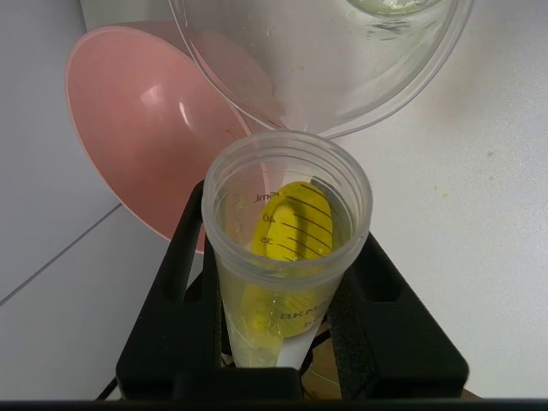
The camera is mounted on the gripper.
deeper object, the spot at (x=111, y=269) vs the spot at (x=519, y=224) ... spot at (x=111, y=269)
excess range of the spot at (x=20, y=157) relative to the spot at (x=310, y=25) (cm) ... 7.0
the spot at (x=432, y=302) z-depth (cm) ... 28.3
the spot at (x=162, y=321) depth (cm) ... 7.2
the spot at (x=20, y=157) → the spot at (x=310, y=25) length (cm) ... 23.5
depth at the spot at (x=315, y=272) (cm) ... 7.8
